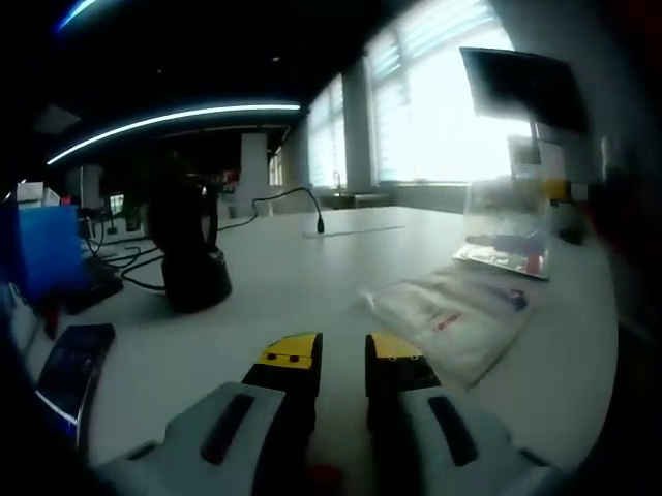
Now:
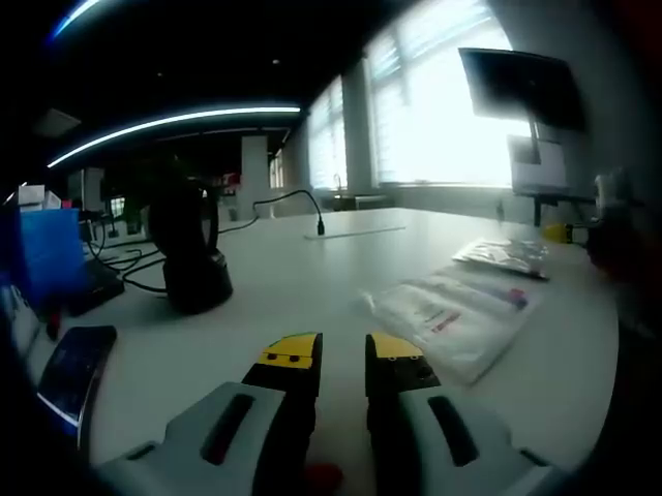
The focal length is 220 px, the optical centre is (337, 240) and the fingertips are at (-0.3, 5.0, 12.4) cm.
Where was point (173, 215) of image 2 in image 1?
[175, 211]
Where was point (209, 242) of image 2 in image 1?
[208, 239]
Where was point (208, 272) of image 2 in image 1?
[207, 269]
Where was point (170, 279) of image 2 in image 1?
[168, 277]
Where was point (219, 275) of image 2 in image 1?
[218, 273]
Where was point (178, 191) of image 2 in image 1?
[178, 188]
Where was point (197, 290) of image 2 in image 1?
[195, 288]
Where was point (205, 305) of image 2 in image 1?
[204, 303]
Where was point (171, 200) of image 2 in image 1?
[173, 196]
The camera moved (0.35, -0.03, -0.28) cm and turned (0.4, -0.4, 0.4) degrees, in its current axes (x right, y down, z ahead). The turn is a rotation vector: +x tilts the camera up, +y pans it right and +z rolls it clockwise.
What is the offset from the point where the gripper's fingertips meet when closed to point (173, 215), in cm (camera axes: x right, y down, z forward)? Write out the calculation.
Match in image 1: (175, 211)
Lens distortion: too large to triangulate
Depth by eye ≈ 16.9 cm
Right of the camera ≈ -15.9 cm
Down from the camera ≈ -2.4 cm
Offset = (right, down, depth) − fingertips = (-15.9, -2.4, 16.9) − (-0.3, 5.0, 12.4) = (-15.6, -7.4, 4.5) cm
If I closed now, would that point be between the fingertips? no
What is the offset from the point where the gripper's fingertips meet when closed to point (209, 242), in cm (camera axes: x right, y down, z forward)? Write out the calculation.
Match in image 1: (208, 239)
Lens distortion: too large to triangulate
Depth by eye ≈ 20.9 cm
Right of the camera ≈ -13.8 cm
Down from the camera ≈ 0.2 cm
Offset = (right, down, depth) − fingertips = (-13.8, 0.2, 20.9) − (-0.3, 5.0, 12.4) = (-13.5, -4.8, 8.5) cm
If I closed now, would that point be between the fingertips? no
